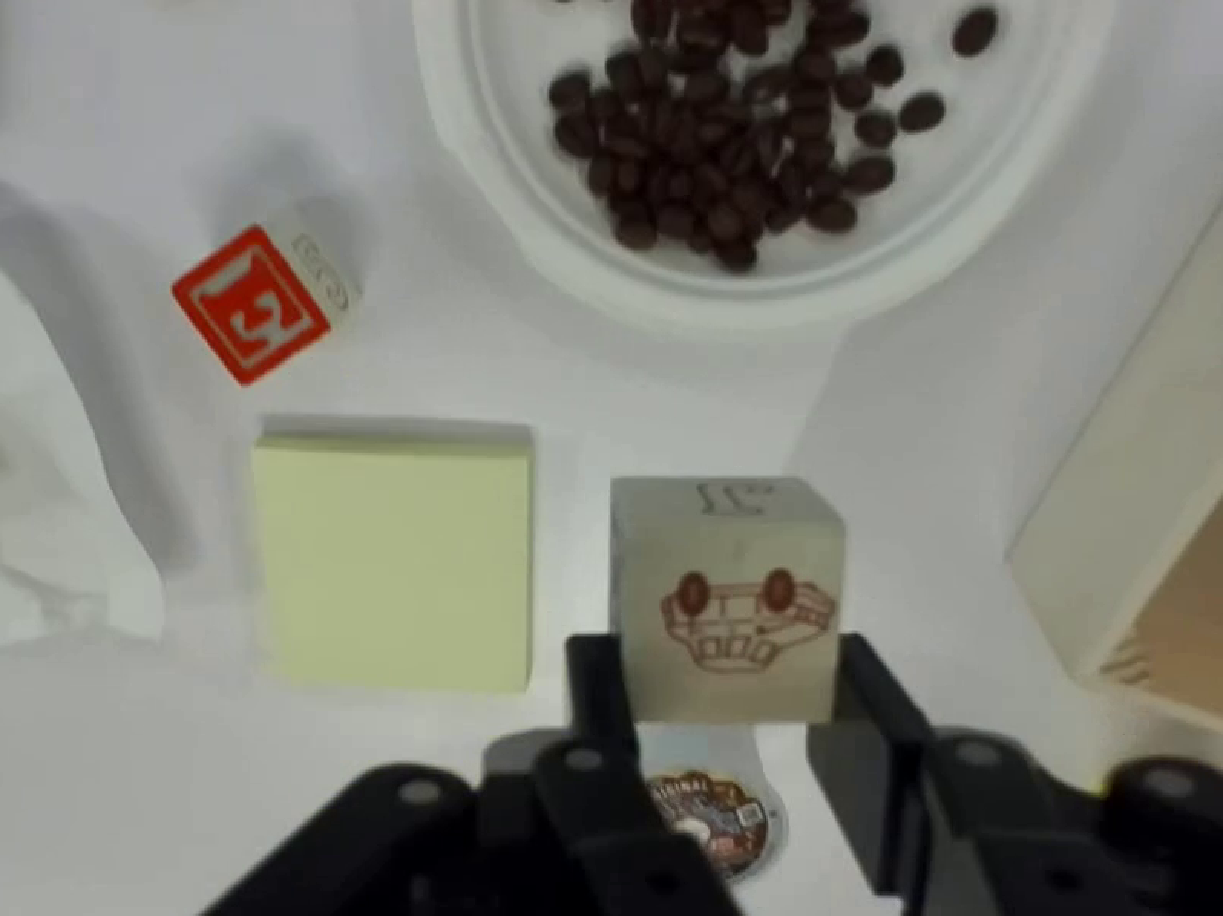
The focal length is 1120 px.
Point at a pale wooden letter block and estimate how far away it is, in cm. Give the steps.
Pixel: (734, 621)
Edges: (725, 723), (729, 479)
Size in pixels = sqrt((729 - 725)^2 + (723 - 479)^2) = 244 px
Real size ≈ 3.7 cm
Depth = focal length * real size / size in pixels = 1120 * 3.7 / 244 = 17.0 cm
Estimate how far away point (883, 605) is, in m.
0.32
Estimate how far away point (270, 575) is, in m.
0.32
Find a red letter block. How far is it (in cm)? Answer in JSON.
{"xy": [252, 304], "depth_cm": 26.6}
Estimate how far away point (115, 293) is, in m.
0.30
